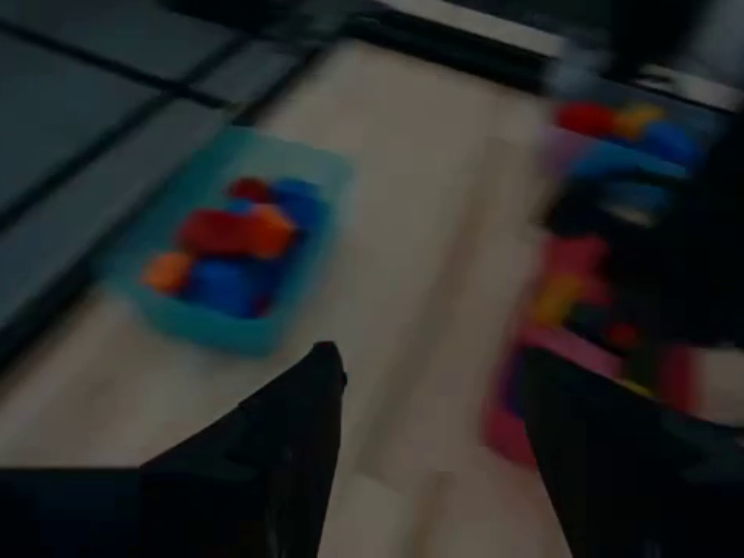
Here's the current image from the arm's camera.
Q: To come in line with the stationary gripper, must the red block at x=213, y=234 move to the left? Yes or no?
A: No.
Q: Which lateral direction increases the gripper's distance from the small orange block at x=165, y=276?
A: Right.
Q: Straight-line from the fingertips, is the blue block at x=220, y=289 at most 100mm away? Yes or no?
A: No.
